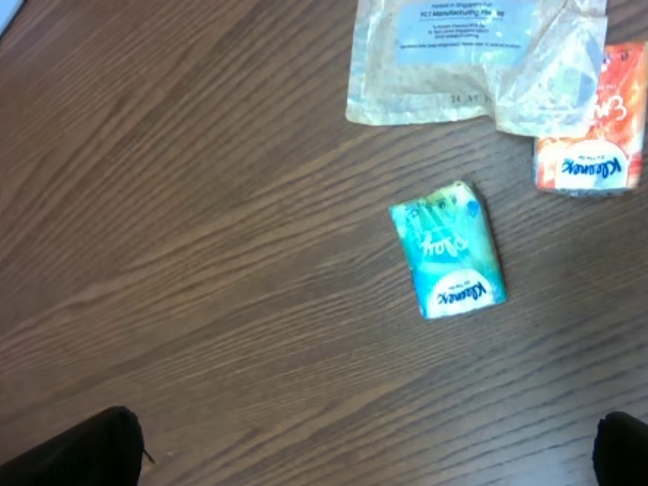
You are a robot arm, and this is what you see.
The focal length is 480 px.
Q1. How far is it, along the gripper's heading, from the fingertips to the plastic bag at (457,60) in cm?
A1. 21.0

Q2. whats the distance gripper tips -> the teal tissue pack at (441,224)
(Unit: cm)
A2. 18.9

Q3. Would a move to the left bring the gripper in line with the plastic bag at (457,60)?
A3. No.

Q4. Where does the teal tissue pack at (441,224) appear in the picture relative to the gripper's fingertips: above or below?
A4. Above.

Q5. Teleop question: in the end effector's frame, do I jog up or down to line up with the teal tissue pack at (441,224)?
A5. down

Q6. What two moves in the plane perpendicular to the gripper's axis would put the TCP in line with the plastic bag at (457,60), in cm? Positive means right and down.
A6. (4.6, -6.3)

